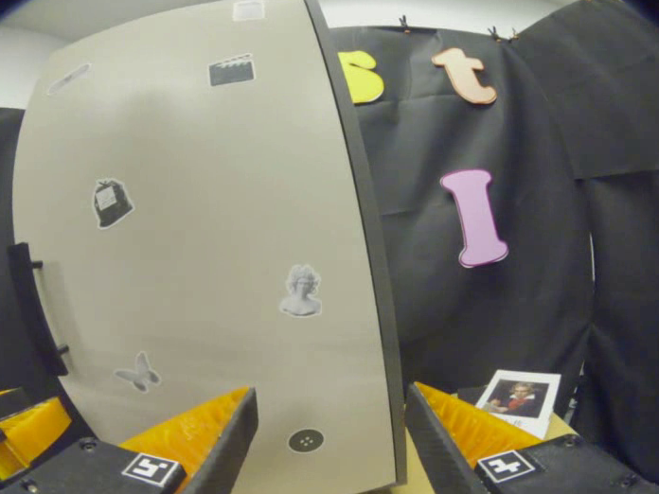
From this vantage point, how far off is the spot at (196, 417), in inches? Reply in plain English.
That's 3.7 in.
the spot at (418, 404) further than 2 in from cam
yes
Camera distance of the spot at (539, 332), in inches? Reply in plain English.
27.0 in, roughly.
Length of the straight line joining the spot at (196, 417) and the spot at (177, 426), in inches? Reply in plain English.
About 0.4 in apart.
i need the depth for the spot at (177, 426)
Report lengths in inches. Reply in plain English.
It's 3.4 in away.
